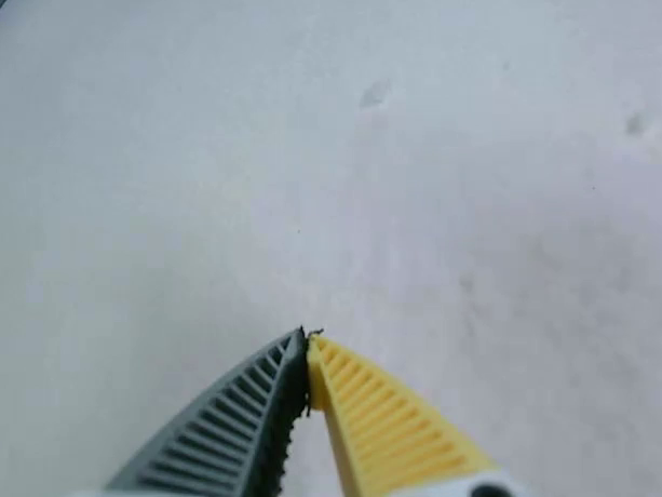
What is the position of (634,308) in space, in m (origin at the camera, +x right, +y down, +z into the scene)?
(0.128, 0.025, 0.204)

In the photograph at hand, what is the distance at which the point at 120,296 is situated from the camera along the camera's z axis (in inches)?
9.79

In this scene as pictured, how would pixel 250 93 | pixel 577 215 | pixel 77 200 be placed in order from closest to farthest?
1. pixel 577 215
2. pixel 77 200
3. pixel 250 93

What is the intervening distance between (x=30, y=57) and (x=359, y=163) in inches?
11.72

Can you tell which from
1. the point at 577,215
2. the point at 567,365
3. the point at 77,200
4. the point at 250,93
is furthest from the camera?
the point at 250,93

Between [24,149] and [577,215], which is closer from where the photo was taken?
[577,215]

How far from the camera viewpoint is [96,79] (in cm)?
35.9

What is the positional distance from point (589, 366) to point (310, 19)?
29.7 centimetres

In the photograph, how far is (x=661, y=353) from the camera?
192 millimetres

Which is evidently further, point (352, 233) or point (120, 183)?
point (120, 183)

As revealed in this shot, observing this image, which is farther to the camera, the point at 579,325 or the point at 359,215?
the point at 359,215

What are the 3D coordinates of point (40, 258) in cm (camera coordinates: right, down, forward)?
(-15.9, 0.6, 27.1)

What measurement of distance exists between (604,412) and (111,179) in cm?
28.2

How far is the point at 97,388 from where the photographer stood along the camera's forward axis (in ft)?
0.729

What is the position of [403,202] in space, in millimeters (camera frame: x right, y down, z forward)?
(38, -24, 255)

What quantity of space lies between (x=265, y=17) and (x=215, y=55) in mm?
52

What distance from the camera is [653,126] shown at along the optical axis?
0.256 meters

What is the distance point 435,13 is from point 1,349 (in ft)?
1.092

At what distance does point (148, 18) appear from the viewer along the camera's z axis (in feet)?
1.298

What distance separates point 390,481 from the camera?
0.081 m

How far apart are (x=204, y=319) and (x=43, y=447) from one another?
0.085 meters

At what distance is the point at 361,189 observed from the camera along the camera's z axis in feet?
0.866

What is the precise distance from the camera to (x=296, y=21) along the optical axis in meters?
0.363
